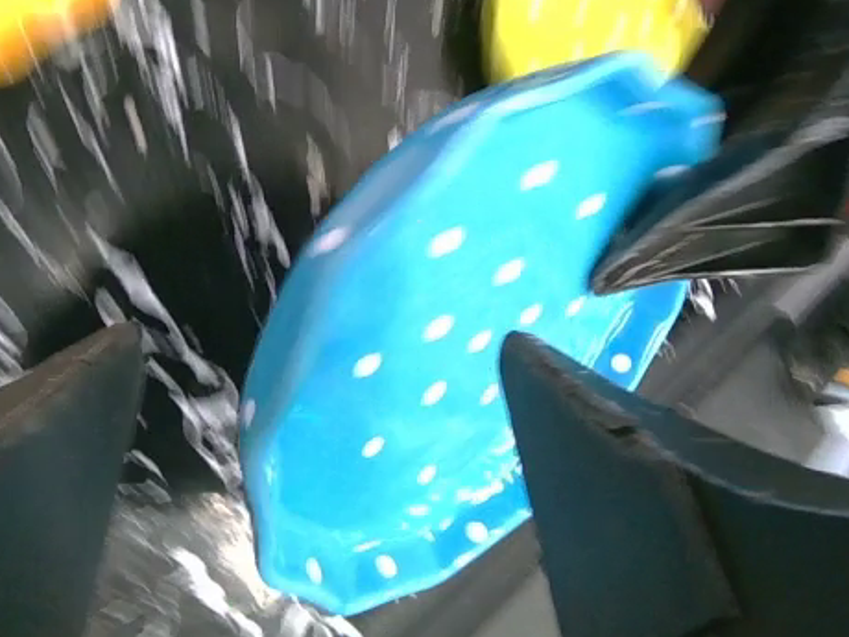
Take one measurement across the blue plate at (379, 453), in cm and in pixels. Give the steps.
True span: about 17.9 cm
Edge pixels: (260, 571), (663, 76)
Apparent span = sqrt((663 - 260)^2 + (571 - 76)^2) = 638 px
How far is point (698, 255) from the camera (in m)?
0.251
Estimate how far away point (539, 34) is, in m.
0.438
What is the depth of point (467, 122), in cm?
16.6
